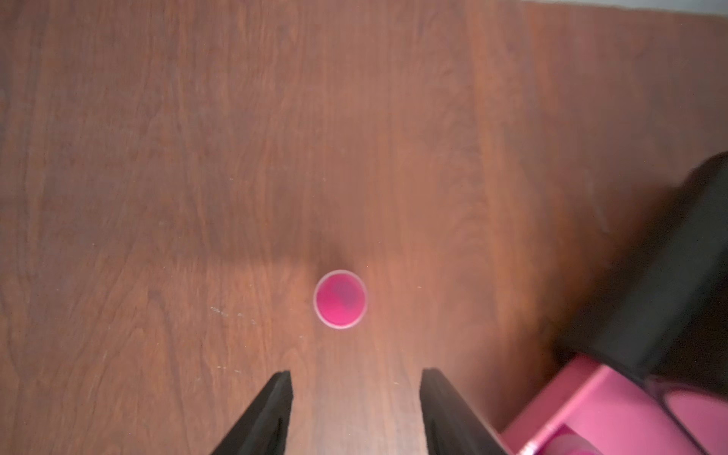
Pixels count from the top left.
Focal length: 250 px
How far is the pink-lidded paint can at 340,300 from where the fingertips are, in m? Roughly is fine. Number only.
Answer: 0.06
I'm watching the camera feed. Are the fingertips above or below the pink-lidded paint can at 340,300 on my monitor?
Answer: below
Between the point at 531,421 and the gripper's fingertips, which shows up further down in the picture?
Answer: the point at 531,421
